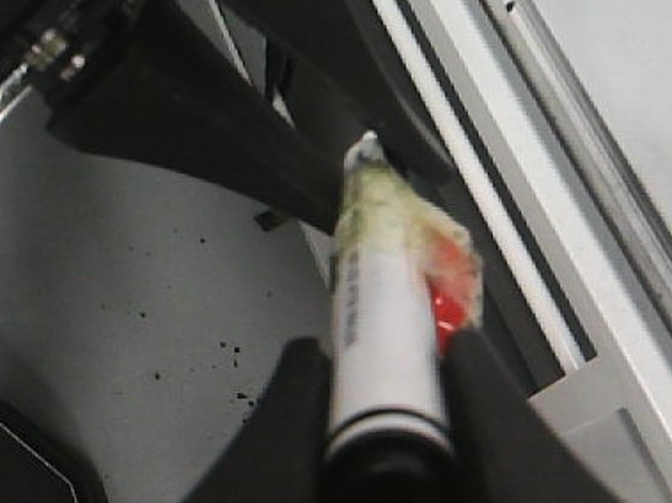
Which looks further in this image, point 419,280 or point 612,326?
point 612,326

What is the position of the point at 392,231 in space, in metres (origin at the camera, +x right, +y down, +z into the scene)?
(0.009, -0.003, 0.141)

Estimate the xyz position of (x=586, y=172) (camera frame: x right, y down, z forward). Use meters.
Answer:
(0.085, -0.027, 0.289)

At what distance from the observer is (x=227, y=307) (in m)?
1.120

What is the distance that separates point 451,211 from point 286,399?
1.156 feet

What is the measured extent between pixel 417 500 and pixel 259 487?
0.054ft

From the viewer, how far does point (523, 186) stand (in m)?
0.325

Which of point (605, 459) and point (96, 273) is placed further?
point (96, 273)

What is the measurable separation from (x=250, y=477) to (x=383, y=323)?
0.111 ft

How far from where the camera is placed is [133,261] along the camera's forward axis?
3.692ft

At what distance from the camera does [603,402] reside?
1.088 feet

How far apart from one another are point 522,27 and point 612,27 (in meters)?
0.047

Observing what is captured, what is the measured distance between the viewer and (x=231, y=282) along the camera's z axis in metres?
1.132

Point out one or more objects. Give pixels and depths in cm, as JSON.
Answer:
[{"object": "marker", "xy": [383, 312], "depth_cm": 11.4}]

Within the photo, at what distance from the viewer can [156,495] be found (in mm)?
1019

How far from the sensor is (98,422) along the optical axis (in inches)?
40.95

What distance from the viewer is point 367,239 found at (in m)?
0.139

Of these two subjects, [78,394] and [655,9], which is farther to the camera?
[78,394]
